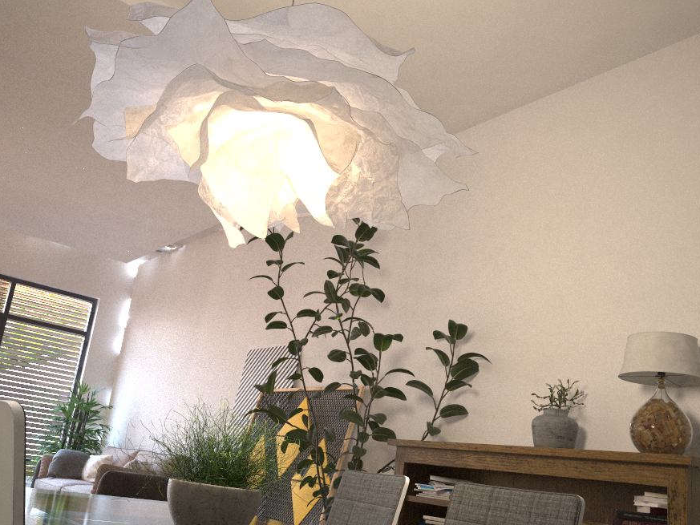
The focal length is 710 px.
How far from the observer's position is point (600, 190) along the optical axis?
4.31 meters

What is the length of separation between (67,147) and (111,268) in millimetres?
4058

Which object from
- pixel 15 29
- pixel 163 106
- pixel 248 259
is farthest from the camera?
pixel 248 259

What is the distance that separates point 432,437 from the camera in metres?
4.79

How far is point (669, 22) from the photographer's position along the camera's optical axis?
4035 mm

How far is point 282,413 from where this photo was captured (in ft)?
17.5

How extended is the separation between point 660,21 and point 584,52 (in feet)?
1.51

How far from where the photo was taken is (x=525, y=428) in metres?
4.22

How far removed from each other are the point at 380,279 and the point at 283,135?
3.94 m

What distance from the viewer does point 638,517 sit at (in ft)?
10.3

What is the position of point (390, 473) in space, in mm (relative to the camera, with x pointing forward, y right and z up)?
(5001, 291, -1502)

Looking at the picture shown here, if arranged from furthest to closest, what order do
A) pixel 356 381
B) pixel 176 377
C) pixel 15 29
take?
pixel 176 377 > pixel 356 381 > pixel 15 29

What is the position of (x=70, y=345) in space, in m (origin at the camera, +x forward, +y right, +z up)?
(9.79, -3.91, -1.15)

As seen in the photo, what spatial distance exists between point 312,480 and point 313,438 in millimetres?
369

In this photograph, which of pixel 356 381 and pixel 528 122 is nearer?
pixel 528 122

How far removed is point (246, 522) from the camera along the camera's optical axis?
1.71 m

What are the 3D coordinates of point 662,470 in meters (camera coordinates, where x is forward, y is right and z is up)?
(3.09, 1.36, -0.91)

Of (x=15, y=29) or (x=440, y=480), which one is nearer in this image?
(x=440, y=480)

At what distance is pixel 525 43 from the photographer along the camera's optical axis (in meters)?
4.37

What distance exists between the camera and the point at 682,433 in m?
3.25

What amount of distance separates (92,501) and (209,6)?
57.6 inches

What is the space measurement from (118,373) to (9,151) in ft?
13.6

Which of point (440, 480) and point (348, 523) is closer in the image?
point (348, 523)
